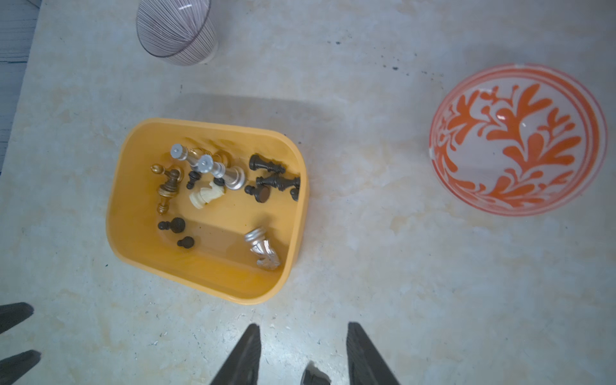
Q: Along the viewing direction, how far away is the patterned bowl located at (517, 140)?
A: around 20.3 centimetres
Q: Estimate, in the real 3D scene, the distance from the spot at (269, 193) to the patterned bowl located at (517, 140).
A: around 26.1 centimetres
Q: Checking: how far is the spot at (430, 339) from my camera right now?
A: around 22.4 centimetres
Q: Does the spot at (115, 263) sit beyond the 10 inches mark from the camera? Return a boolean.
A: true
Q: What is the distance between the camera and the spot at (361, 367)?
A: around 7.0 centimetres
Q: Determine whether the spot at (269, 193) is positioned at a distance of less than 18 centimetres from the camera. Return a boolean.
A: false
